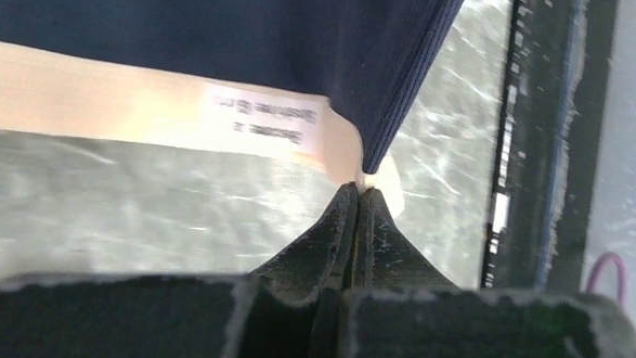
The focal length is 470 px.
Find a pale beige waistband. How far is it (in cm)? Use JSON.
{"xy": [66, 97], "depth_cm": 20.4}
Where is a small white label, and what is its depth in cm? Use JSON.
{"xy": [262, 119], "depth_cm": 24.7}
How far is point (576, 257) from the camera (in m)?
0.420
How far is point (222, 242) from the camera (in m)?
0.252
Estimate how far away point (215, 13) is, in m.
0.227
